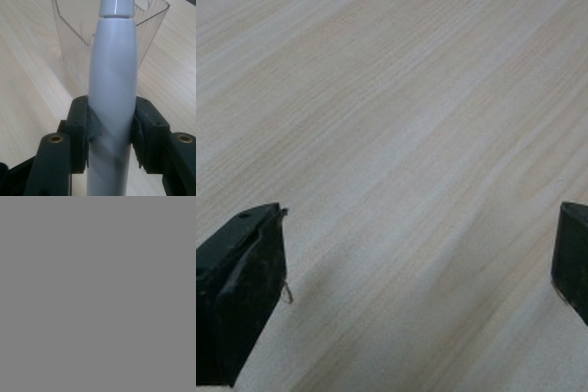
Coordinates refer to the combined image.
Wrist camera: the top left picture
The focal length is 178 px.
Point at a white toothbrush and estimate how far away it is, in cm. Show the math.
Position in the image: (112, 82)
Edges: (88, 97), (135, 99)
Span in pixels = √((135 - 88)² + (99 - 97)²) = 47 px
Real span ≈ 2.4 cm
Depth = focal length · real span / span in pixels = 178 · 2.4 / 47 = 9.1 cm
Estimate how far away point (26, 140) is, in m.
0.217
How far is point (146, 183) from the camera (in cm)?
20.1
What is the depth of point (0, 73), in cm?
26.9
